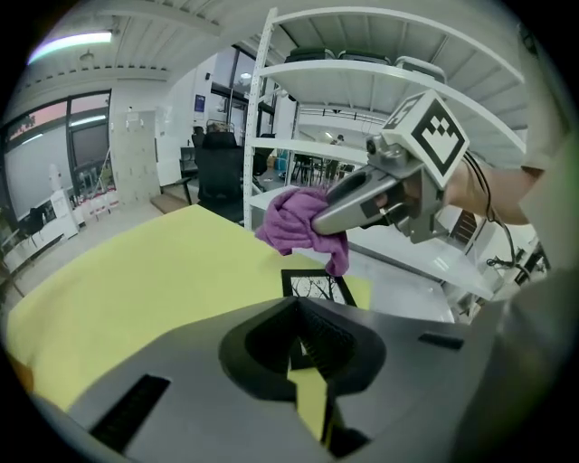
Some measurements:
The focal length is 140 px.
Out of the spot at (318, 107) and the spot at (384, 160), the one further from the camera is the spot at (318, 107).
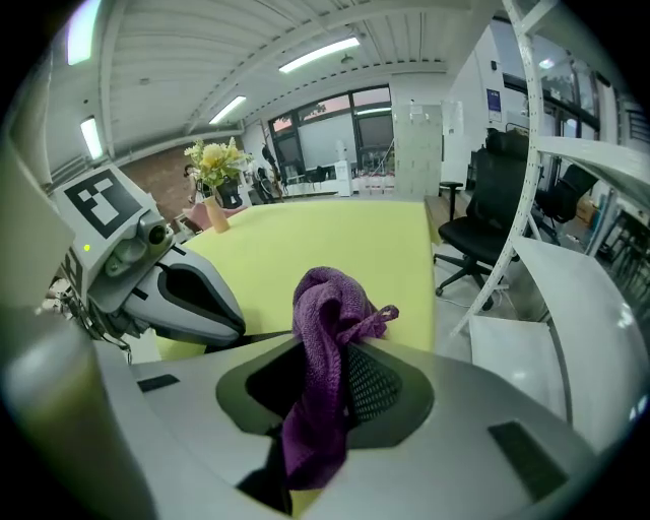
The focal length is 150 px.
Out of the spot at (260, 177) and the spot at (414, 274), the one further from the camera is the spot at (260, 177).
